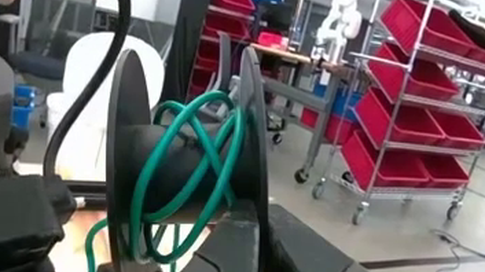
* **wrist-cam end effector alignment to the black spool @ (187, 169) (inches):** 0.7 left; 0.4 up
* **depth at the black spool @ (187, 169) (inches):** 4.4
